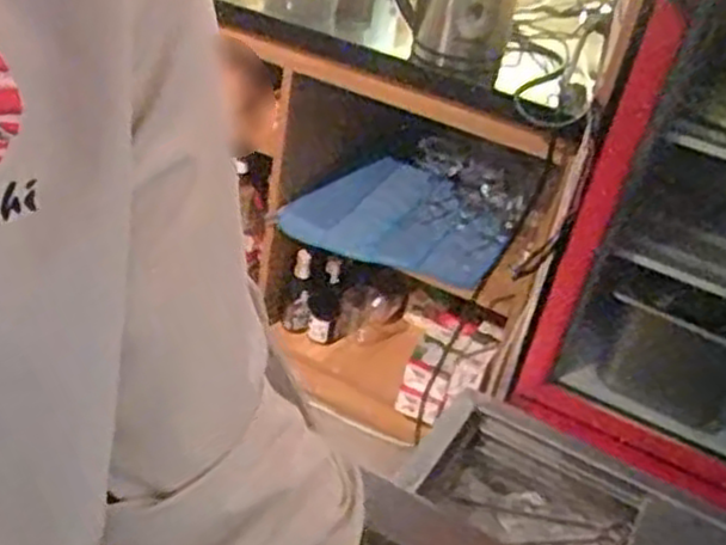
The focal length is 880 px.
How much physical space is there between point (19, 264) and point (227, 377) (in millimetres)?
94

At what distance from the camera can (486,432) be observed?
1.09 meters

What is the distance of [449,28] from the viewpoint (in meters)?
1.34

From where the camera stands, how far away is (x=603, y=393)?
1.51 m

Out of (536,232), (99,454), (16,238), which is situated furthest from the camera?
(536,232)

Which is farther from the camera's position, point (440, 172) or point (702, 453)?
point (440, 172)

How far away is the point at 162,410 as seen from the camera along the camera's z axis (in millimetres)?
299

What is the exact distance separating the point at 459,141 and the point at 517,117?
28.9 centimetres

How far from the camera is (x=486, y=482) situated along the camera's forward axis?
1.09 metres

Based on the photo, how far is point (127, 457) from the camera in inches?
11.78

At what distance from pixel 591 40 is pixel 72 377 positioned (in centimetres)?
126.5

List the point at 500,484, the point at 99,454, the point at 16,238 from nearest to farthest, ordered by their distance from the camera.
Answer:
the point at 16,238 < the point at 99,454 < the point at 500,484

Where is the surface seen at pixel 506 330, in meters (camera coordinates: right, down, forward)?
(0.247, 0.101, 1.553)

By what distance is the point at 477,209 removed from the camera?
5.253 ft

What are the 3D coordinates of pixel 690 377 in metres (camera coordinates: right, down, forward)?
(0.518, 0.167, 1.451)

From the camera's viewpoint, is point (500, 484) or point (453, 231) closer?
point (500, 484)

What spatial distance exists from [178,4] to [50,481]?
6.36 inches

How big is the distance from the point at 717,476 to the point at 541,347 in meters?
0.33

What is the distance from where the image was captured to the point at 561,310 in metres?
1.51

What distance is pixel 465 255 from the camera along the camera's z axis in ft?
5.30

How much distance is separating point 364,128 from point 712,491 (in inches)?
34.81

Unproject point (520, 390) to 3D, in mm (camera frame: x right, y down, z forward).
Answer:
(273, 208, 1572)
